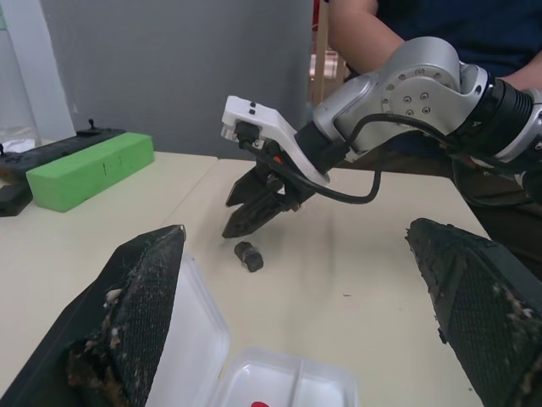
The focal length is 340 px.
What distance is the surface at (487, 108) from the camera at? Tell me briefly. Approximately 24.6 centimetres.
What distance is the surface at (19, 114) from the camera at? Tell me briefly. Approximately 56.8 centimetres.
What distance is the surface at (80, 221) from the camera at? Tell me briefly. Approximately 41.9 centimetres.
